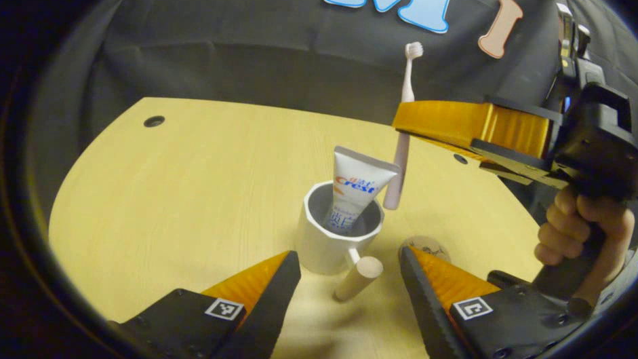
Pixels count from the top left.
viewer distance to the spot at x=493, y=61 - 41.2 cm.
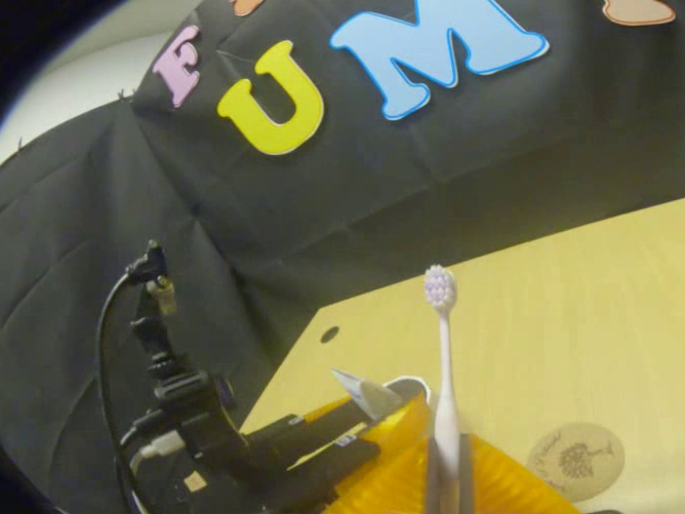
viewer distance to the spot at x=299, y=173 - 83.4 cm.
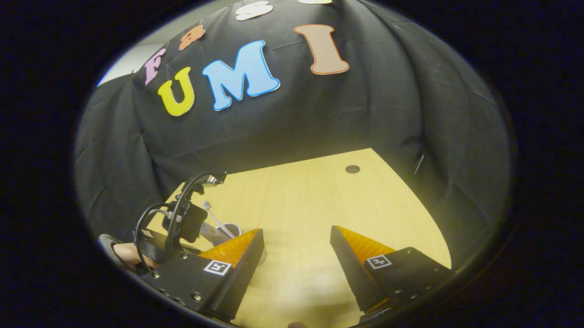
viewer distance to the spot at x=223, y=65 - 45.1 cm.
